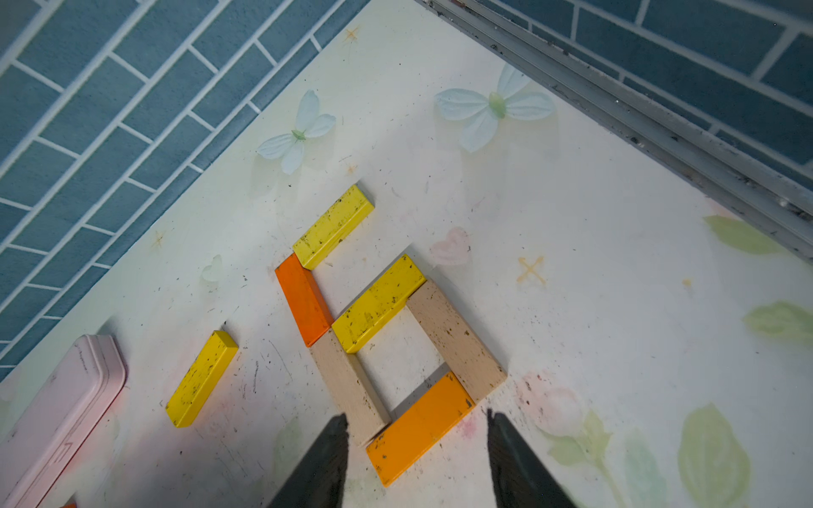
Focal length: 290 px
how far till the fingertips are even with the amber block
Round it.
about 3 inches
Before approaching the amber block, how far must I move horizontally and vertically to be lined up? Round it.
0 inches right, 4 inches down
